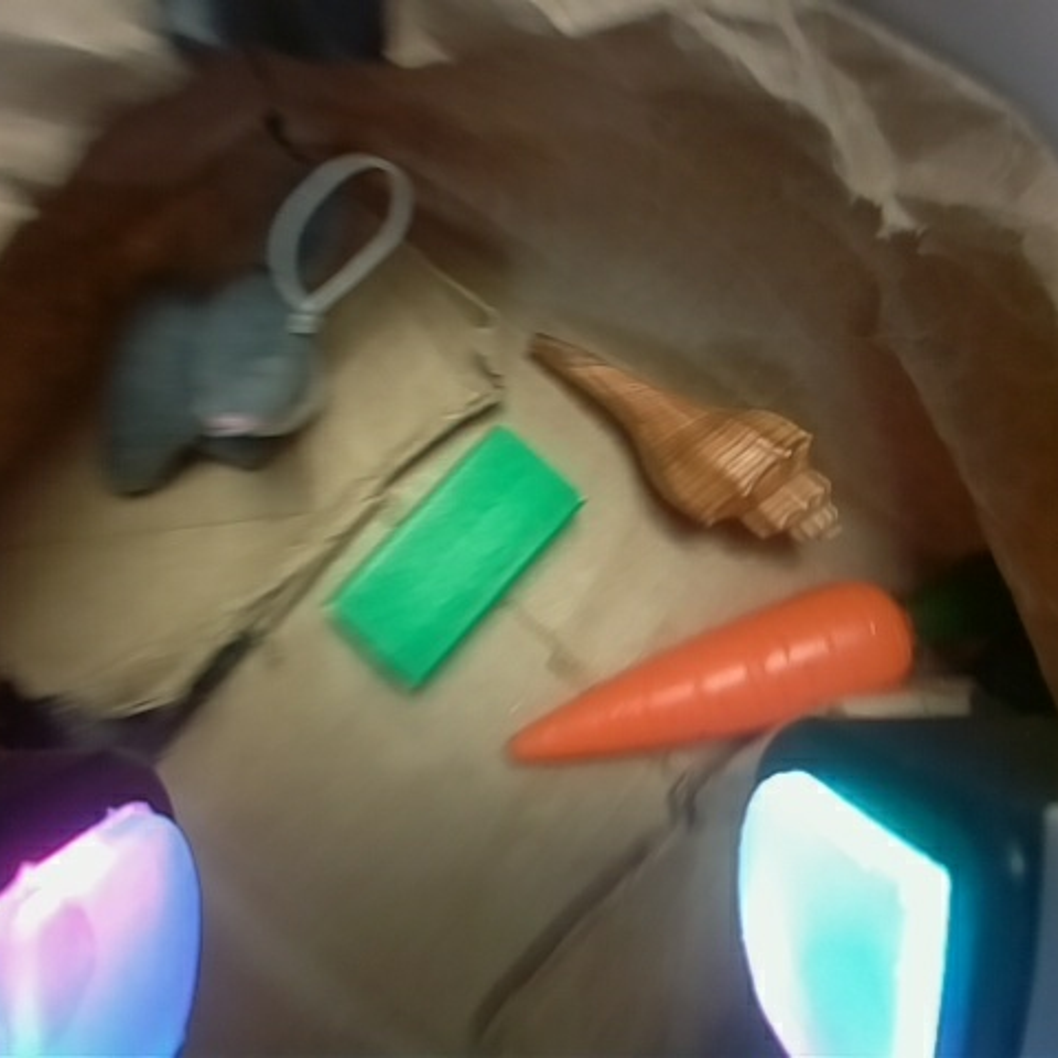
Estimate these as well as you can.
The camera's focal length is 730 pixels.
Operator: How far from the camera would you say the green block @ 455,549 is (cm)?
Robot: 17.4 cm.
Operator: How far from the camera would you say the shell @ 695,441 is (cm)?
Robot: 16.7 cm.
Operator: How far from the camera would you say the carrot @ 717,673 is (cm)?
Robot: 16.4 cm.
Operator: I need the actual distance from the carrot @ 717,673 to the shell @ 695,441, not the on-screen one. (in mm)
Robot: 53 mm.
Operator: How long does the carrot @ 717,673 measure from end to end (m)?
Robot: 0.099 m.
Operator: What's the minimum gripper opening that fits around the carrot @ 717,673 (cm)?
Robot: 2.3 cm.
